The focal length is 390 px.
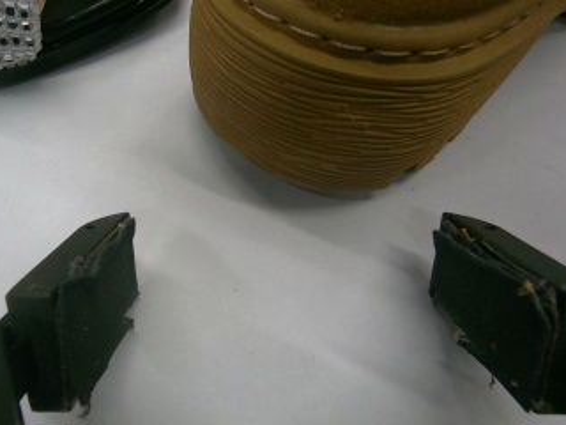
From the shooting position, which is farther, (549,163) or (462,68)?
(549,163)

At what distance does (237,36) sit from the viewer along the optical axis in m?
0.082

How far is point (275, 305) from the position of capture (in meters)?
0.103

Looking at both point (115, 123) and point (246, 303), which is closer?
point (246, 303)

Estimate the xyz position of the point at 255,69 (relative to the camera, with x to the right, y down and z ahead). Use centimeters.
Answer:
(-0.6, -3.1, 8.3)

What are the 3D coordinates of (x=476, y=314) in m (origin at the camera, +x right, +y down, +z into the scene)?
(0.037, 0.020, 0.077)

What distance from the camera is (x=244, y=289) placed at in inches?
4.09

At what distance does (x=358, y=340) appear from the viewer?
10.0 centimetres

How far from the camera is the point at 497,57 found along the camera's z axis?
8.5 cm

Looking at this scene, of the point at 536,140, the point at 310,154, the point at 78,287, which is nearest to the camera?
the point at 78,287

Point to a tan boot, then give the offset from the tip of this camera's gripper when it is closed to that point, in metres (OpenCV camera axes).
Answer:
[345,114], offset (0.014, -0.027, -0.030)

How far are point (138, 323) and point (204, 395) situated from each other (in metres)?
0.025

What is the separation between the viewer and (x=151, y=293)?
0.101m

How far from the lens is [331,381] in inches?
3.73

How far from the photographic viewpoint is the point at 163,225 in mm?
111

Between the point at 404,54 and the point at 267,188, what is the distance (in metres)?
0.057

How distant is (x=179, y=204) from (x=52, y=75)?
0.077m

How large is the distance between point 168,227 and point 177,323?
28mm
